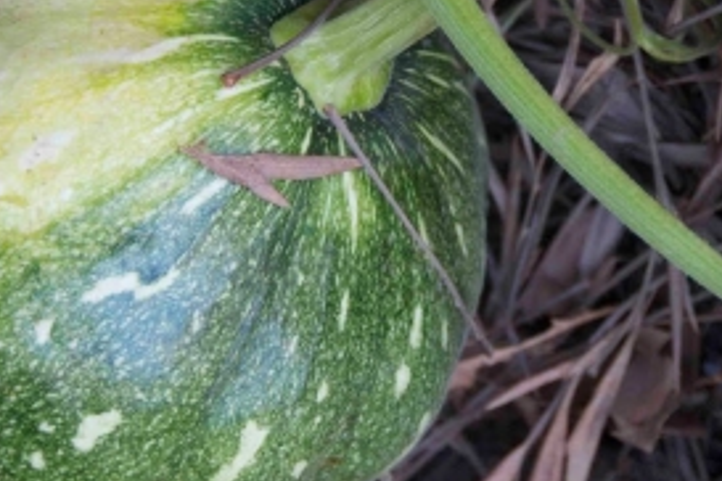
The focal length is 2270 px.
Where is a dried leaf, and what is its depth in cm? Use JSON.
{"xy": [271, 170], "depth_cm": 63.1}
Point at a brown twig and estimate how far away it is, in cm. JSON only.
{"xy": [405, 223], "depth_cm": 65.6}
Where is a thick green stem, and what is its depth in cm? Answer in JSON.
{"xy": [593, 162], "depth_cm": 60.6}
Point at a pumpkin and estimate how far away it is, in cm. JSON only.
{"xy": [117, 225], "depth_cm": 60.9}
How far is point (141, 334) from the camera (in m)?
0.62
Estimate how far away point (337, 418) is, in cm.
65.3
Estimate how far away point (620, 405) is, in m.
0.80
